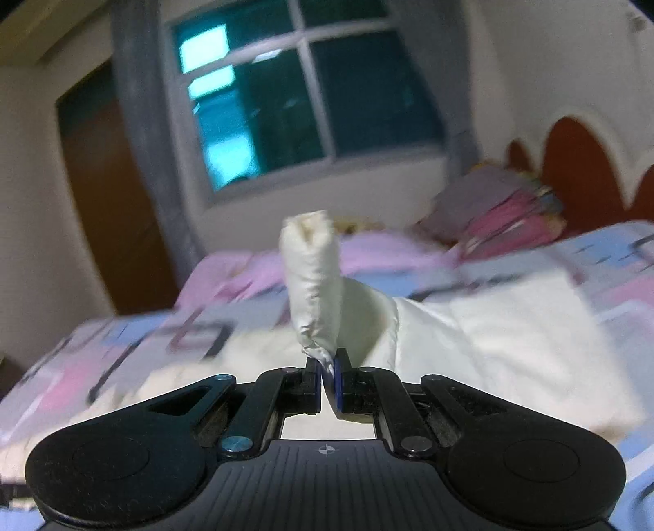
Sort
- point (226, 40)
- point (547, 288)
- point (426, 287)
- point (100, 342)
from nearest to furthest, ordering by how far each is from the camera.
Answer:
point (547, 288) → point (426, 287) → point (100, 342) → point (226, 40)

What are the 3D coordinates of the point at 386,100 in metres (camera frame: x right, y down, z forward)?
(0.358, -1.108, 1.608)

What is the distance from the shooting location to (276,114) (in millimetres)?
1667

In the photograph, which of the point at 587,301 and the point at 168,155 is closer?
the point at 587,301

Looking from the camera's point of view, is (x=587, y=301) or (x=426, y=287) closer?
(x=587, y=301)

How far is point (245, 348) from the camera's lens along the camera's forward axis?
1.392 ft

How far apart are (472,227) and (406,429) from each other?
134.1 cm

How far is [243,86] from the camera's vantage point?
158.6cm

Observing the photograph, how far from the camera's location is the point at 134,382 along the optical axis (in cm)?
46.2

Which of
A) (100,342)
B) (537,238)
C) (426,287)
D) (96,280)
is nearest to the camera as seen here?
(426,287)

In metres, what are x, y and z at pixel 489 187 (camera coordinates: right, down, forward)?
(0.783, -0.456, 1.277)

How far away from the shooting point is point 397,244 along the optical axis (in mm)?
872

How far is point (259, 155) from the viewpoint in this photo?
1776mm

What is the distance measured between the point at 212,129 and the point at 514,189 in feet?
5.818

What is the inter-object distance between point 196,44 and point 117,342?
6.495 feet

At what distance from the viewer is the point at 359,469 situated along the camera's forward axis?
5.0 cm

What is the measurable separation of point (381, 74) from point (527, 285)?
166.9 centimetres

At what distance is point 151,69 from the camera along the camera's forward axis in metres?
1.341

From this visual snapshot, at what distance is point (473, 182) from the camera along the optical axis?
1.403m

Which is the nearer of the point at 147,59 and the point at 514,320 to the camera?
the point at 514,320

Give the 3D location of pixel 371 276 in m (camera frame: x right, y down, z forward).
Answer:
(0.103, -0.014, 0.703)

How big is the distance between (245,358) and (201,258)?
1.681 metres

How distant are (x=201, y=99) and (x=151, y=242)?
1.040 metres
